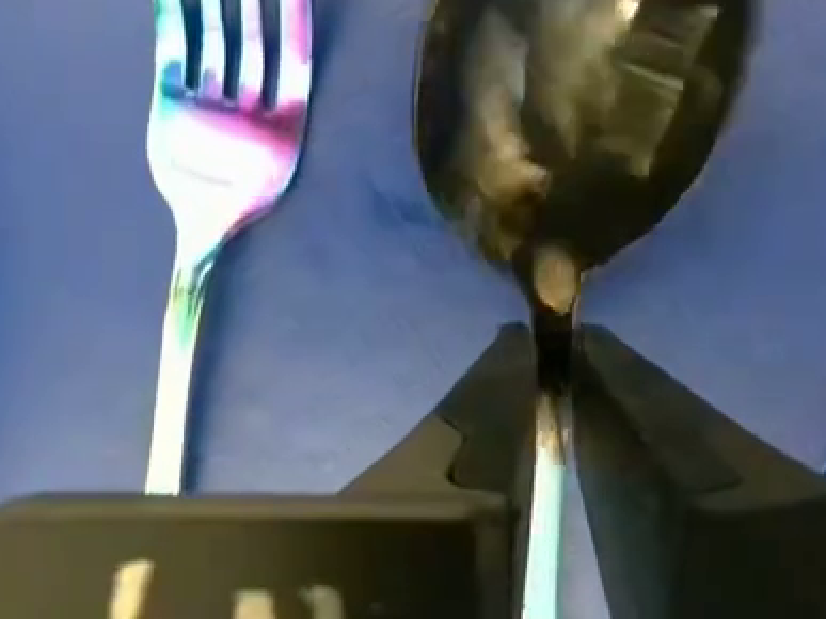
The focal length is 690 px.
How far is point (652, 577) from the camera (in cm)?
7.1
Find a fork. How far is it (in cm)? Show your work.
Location: (225, 137)
Edge pixels: (152, 172), (295, 169)
Size in pixels = sqrt((295 - 152)^2 + (172 - 169)^2) = 143 px
Actual size: about 2.4 cm
Depth = focal length * actual size / size in pixels = 690 * 2.4 / 143 = 11.6 cm
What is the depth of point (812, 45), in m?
0.105
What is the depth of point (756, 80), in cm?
10.7
